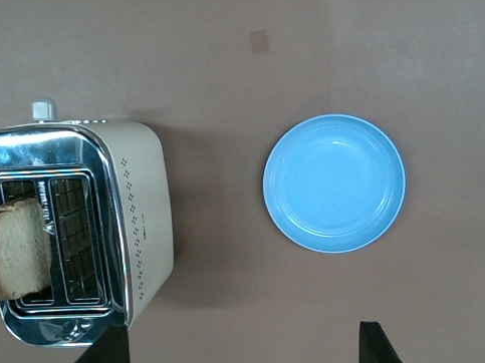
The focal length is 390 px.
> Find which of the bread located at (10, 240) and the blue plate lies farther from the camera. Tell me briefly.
That's the blue plate.
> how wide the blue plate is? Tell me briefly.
Best guess: 19.8cm.
